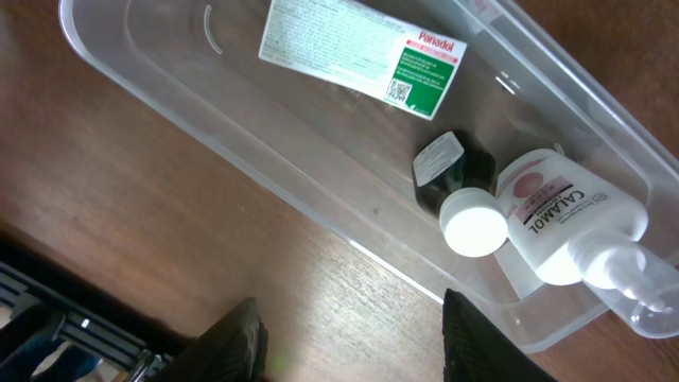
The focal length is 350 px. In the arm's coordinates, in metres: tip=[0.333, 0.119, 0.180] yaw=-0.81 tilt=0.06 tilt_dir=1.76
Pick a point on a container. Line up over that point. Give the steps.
Container: at (321, 142)
Going straight down, the gripper lands at: (350, 140)
Gap right in the picture: about -0.023 m
Gap up in the picture: about -0.003 m
Picture right, in the arm's axes = (cos(yaw), sin(yaw)) = (cos(-0.81), sin(-0.81)) = (0.689, -0.724)
Picture up, in the arm's axes = (-sin(yaw), cos(yaw)) = (0.724, 0.689)
Move = gap right * picture right + gap up * picture up = -0.023 * (0.689, -0.724) + (-0.003) * (0.724, 0.689) = (-0.018, 0.015) m
New position = tip + move = (0.333, 0.119) + (-0.018, 0.015) = (0.315, 0.134) m
Distance to move = sqrt((-0.018)^2 + 0.015^2) = 0.023 m
Already lined up (within 0.02 m)? 0.023 >= 0.02, so no
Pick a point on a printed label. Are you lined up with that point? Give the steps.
Printed label: at (444, 150)
Going straight down, the gripper lands at: (350, 140)
Gap right in the picture: about 0.062 m
Gap up in the picture: about 0.006 m (measured parallel to the ground, though from here the point appears below the landing spot)
Picture right, in the arm's axes = (cos(yaw), sin(yaw)) = (cos(-0.81), sin(-0.81)) = (0.689, -0.724)
Picture up, in the arm's axes = (-sin(yaw), cos(yaw)) = (0.724, 0.689)
Move = gap right * picture right + gap up * picture up = 0.062 * (0.689, -0.724) + 0.006 * (0.724, 0.689) = (0.047, -0.041) m
New position = tip + move = (0.333, 0.119) + (0.047, -0.041) = (0.380, 0.078) m
Distance to move = sqrt(0.047^2 + (-0.041)^2) = 0.062 m
Lined up (within 0.02 m)? 0.062 >= 0.02, so no
